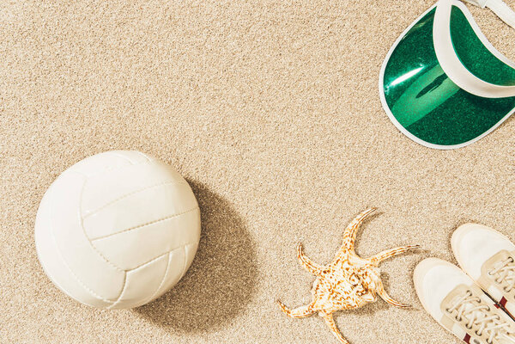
**Question:** The surface at (40,143): more than 1 m from the lens or not? Return a boolean.
**Answer:** False

**Question:** Is the white volleyball @ (118,230) out past 1.1 m from the camera? Return a boolean.
**Answer:** False

**Question:** How far into the scene is the surface at (501,276), counting from the camera?
**Answer:** 0.699 m

**Question:** I want to know how far the surface at (491,237) is from the camera.
**Answer:** 0.699 m

**Question:** how far away is the surface at (333,196) from the camera in this shot
**Answer:** 0.713 m

**Question:** So how far is the surface at (40,143) from the white volleyball @ (118,230)?
**Answer:** 0.280 m

